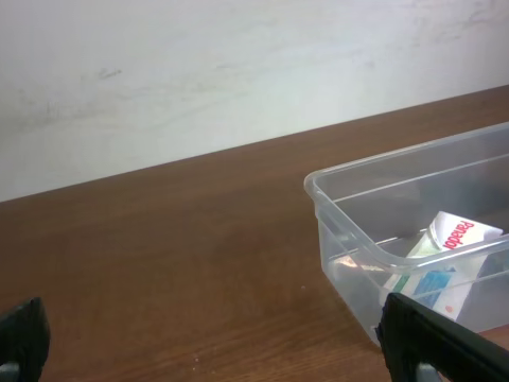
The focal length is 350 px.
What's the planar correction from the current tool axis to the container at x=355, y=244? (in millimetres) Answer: Right by 94 mm / down by 61 mm
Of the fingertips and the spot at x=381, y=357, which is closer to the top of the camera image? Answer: The fingertips
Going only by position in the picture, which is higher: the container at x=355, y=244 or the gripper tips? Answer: The container at x=355, y=244
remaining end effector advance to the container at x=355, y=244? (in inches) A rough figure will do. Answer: About 5 in
